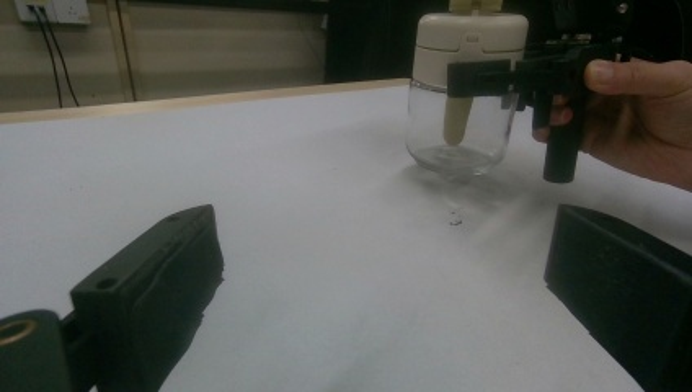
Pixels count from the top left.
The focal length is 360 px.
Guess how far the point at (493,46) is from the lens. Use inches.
9.4 in
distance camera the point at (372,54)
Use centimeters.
136.6 cm
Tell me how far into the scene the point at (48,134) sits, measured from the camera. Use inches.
12.4 in
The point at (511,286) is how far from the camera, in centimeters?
21.7 cm
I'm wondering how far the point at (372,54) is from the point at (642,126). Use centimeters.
122.6 cm
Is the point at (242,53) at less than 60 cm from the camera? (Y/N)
N
